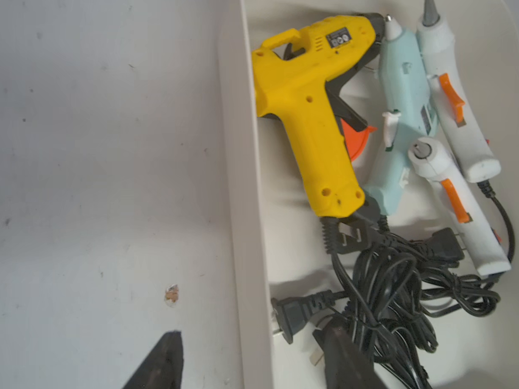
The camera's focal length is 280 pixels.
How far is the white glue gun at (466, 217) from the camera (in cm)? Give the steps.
True size: about 12.0 cm
Endpoints: (418, 139), (499, 272)
Apparent size = sqrt((499 - 418)^2 + (272 - 139)^2) = 156 px
Depth = focal length * true size / apparent size = 280 * 12.0 / 156 = 21.5 cm
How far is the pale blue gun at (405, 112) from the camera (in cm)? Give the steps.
True size: about 13.8 cm
Endpoints: (393, 213), (415, 36)
Apparent size = sqrt((415 - 393)^2 + (213 - 36)^2) = 178 px
Depth = focal length * true size / apparent size = 280 * 13.8 / 178 = 21.7 cm
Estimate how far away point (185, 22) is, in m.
0.230
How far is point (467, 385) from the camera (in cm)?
24.9
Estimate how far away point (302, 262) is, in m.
0.226
